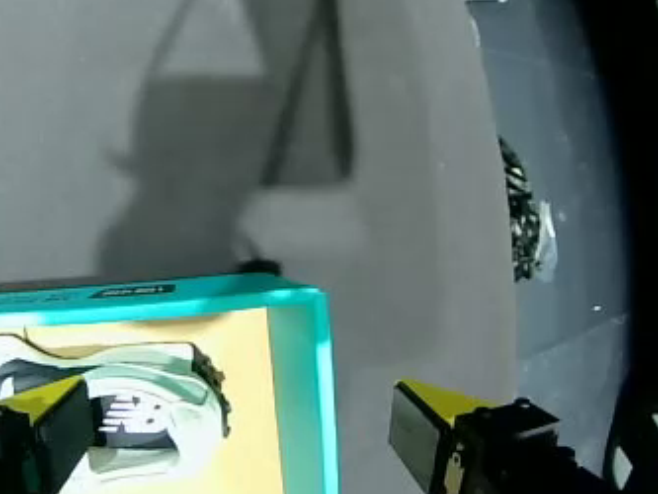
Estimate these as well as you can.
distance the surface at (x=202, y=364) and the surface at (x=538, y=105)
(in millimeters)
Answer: They're about 1670 mm apart.
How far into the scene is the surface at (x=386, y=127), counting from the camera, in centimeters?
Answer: The depth is 39.6 cm.
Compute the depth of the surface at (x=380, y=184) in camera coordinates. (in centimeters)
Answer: Looks like 39.2 cm.
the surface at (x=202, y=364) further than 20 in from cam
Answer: no
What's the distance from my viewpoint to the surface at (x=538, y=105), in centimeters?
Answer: Close to 150.3 cm.
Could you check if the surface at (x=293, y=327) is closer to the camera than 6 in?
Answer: no
